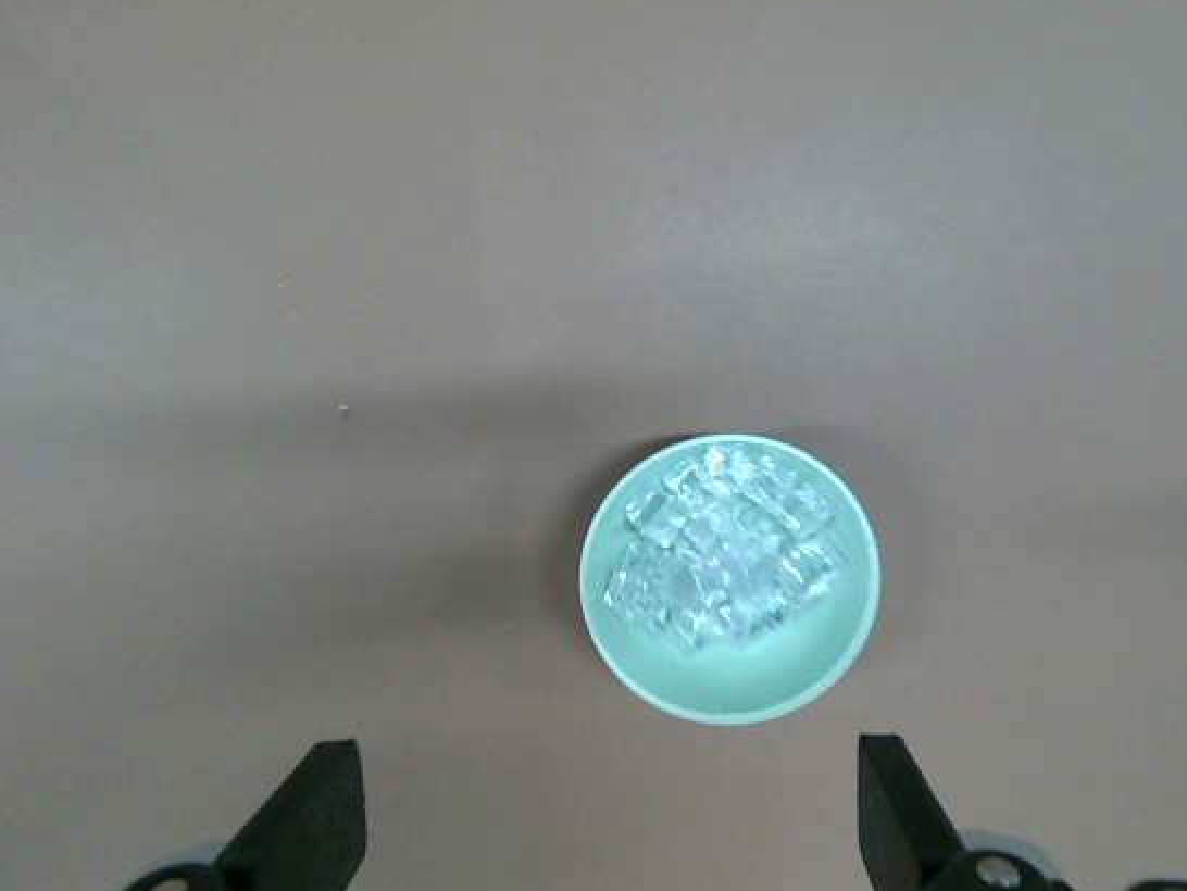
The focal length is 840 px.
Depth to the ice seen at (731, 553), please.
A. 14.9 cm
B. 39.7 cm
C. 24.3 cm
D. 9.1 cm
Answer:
B
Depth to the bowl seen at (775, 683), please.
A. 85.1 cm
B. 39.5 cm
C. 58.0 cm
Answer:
B
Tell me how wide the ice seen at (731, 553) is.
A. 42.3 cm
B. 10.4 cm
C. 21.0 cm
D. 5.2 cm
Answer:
B
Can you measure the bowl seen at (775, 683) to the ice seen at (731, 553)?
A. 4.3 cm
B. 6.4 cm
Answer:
B
